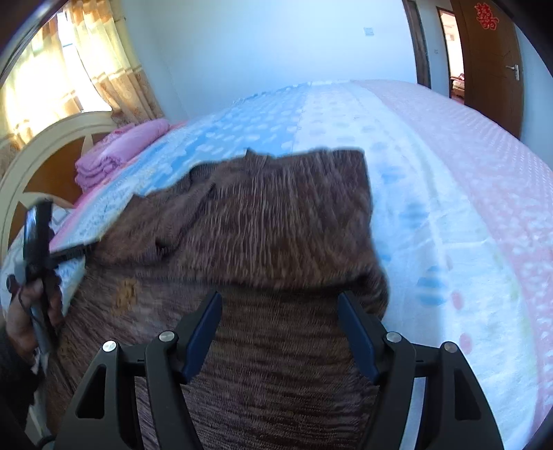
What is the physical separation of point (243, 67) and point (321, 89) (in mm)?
1409

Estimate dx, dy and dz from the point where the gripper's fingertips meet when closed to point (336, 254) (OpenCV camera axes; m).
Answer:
(0.040, -0.025, 0.018)

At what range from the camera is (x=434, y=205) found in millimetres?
162

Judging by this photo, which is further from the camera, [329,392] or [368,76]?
[368,76]

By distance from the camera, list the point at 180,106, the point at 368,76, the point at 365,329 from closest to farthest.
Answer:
the point at 365,329
the point at 368,76
the point at 180,106

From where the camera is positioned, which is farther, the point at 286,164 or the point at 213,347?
the point at 286,164

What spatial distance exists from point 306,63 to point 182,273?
2.090 m

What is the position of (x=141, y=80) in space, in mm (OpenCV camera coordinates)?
(-1169, -1347, 1135)

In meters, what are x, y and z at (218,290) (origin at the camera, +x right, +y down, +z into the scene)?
(-0.046, 0.040, 0.156)

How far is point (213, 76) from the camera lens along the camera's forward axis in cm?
159.8

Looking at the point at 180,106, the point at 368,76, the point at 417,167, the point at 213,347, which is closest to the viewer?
the point at 213,347

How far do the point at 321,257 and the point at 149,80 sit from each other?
222.5 cm

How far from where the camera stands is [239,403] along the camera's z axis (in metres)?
0.094

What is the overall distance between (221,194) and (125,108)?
1581 mm

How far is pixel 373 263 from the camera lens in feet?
0.432

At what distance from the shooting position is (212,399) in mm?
97

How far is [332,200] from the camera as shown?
7.37 inches

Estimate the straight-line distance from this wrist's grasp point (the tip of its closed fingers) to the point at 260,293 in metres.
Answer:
0.021

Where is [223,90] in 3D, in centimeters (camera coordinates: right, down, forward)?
(-56.7, -149.6, 171.6)

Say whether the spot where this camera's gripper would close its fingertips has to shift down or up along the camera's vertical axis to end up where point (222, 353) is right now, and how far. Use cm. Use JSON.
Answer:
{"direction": "down", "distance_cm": 3.7}

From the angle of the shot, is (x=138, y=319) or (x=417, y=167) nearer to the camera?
(x=138, y=319)

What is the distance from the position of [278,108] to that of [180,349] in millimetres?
673

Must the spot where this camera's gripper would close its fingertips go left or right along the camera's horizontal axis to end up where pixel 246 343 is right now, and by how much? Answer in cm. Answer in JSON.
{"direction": "left", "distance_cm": 2.2}

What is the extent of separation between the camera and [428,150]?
8.97 inches

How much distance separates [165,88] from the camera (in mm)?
1520

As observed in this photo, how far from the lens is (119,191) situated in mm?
470

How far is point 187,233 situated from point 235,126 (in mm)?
442
